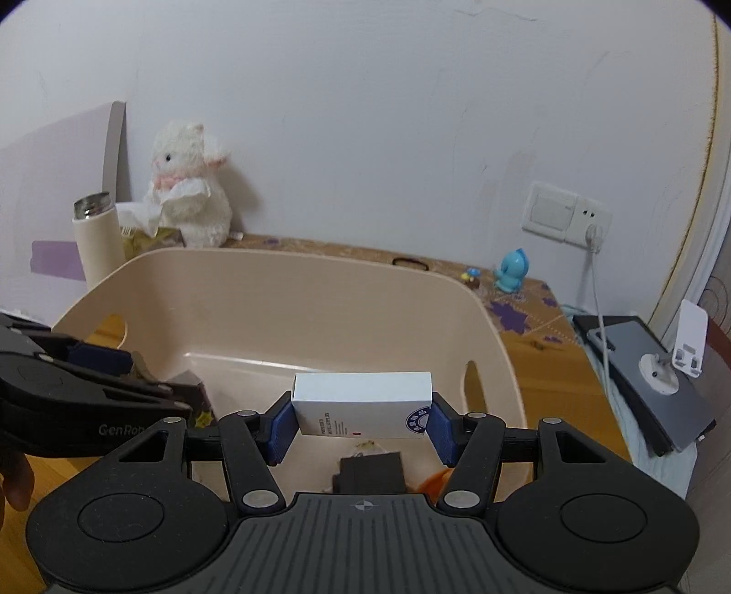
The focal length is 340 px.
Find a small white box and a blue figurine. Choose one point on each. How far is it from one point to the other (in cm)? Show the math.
Small white box: pixel (333, 405), depth ≈ 12.2 cm
Blue figurine: pixel (514, 269), depth ≈ 48.4 cm
Offset in the image plane ≈ 26.5 cm
Depth offset = 48.4 − 12.2 = 36.2 cm
Straight-line distance = √(offset in the image plane² + depth offset²) = √(26.5² + 36.2²) = 44.9 cm
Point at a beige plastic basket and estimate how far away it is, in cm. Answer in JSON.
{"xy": [240, 318], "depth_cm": 29.9}
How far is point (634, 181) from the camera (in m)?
0.428
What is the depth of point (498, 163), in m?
0.471
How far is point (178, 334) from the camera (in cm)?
30.4
